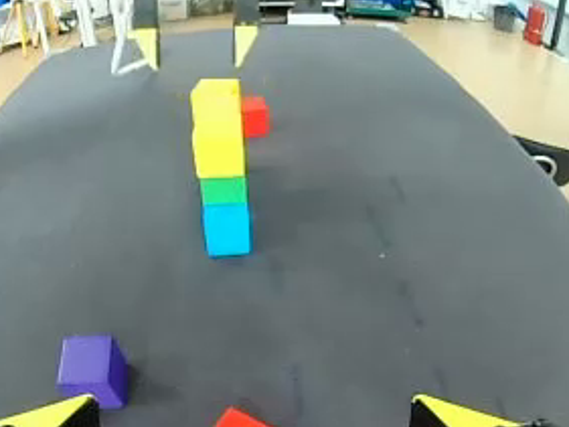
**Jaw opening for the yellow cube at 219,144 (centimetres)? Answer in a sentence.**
Measured across, the yellow cube at 219,144 comes to 3.1 centimetres.

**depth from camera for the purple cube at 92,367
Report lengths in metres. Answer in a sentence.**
Looking through the camera, the purple cube at 92,367 is about 0.202 metres away.

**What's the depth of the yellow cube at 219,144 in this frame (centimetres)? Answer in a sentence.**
Seen from the camera, the yellow cube at 219,144 lies at a depth of 25.4 centimetres.

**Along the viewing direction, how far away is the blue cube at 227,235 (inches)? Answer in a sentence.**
The blue cube at 227,235 sits 11.5 inches from the camera.

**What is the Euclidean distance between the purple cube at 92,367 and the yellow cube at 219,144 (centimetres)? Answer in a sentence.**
The direct distance between the purple cube at 92,367 and the yellow cube at 219,144 works out to 14.8 centimetres.

